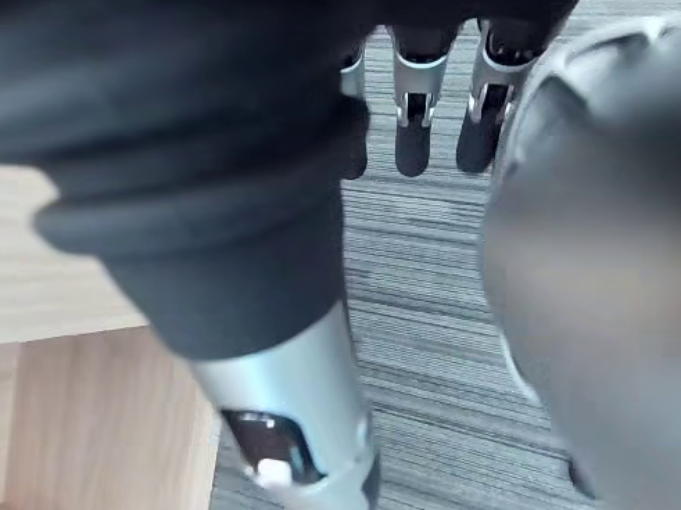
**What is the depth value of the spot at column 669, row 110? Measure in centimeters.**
The depth is 9 cm.

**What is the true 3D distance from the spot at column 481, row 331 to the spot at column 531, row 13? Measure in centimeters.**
Roughly 54 cm in a straight line.

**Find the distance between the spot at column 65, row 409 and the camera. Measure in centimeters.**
Maybe 68 cm.

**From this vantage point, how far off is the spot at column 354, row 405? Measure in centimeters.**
It's roughly 7 cm from the lens.

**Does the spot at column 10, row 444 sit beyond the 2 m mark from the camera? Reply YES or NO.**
NO

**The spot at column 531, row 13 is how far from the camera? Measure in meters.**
Its depth is about 0.08 m.

